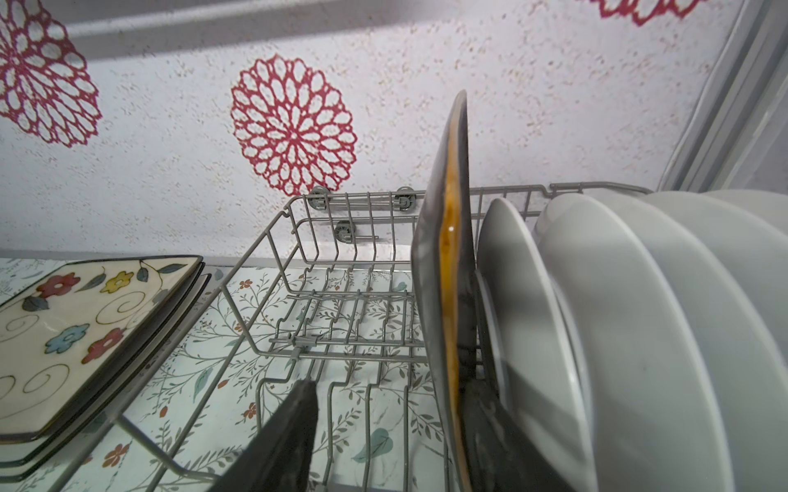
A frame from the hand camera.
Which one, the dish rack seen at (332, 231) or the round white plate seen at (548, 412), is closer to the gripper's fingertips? the round white plate
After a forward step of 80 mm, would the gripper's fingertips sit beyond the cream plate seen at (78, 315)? no
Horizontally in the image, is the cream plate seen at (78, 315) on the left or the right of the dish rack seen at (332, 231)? left
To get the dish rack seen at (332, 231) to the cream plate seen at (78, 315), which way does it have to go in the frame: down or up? down
